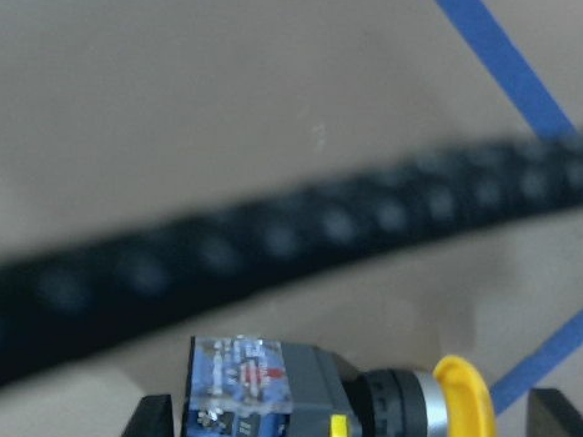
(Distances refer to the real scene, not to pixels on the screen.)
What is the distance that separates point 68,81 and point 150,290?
2.32 inches

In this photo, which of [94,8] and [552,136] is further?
[552,136]

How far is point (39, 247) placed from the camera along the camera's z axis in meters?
0.155

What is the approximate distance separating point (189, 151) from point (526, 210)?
9.9 cm

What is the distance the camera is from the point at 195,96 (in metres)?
0.151

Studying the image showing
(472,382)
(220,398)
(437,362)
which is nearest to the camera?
(220,398)

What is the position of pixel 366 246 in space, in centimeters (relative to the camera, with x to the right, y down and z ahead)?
(2.1, 0.8, 16.6)

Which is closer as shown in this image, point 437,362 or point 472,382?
point 472,382

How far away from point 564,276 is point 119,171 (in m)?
0.134

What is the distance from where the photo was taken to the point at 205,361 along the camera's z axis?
14.8cm

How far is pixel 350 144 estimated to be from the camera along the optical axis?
0.159 meters

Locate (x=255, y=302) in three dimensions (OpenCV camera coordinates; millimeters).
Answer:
(-10, 24, 166)

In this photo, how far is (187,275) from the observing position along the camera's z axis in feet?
0.528

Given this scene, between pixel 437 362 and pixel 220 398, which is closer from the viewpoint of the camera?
pixel 220 398

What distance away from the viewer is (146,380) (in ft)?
0.548

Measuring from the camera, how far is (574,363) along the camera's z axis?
0.183m

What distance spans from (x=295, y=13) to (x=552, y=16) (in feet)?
0.236

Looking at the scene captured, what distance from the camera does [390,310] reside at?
0.171 meters

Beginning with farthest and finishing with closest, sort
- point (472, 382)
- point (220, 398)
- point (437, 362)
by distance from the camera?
1. point (437, 362)
2. point (472, 382)
3. point (220, 398)

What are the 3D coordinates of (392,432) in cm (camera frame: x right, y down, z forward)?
(2.5, 5.3, 14.6)

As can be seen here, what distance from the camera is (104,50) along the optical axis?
5.74 inches

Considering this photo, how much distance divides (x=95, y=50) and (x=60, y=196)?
0.128 feet

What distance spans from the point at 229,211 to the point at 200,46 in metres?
0.044
